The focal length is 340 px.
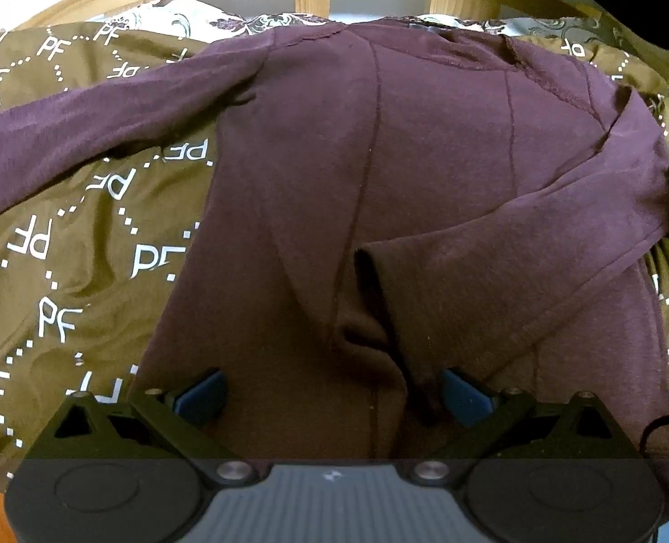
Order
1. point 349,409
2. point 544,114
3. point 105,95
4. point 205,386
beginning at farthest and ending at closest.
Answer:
point 544,114
point 105,95
point 349,409
point 205,386

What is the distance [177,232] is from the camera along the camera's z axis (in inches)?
7.56

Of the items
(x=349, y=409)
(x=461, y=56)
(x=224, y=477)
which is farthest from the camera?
(x=461, y=56)

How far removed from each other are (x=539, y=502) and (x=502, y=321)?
0.385 ft

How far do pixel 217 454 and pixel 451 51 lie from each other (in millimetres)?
385

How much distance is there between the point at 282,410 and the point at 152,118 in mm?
211

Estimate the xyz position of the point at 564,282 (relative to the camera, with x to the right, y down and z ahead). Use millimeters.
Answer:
(127, 4, 155)

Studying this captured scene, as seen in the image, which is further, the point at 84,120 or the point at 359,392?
the point at 84,120

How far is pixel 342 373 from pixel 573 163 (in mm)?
254

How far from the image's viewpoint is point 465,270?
0.153 meters

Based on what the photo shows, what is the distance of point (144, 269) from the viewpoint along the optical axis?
17.8 centimetres

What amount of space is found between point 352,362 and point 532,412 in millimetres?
82

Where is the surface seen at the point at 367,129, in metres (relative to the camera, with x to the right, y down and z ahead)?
(0.023, -0.100, 0.223)

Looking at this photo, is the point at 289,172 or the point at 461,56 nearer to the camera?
the point at 289,172

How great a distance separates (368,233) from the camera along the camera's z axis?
7.10 inches

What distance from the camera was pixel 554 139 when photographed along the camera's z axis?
0.235m

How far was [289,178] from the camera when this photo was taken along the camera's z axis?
7.90 inches

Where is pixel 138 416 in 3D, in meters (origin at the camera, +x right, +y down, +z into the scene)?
(-0.054, 0.039, 0.075)

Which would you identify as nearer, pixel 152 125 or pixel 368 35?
pixel 152 125

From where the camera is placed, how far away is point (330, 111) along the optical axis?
0.750ft

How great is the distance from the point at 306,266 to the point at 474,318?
0.085m

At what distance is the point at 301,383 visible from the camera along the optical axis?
142 millimetres

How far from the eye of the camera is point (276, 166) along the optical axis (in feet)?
0.672
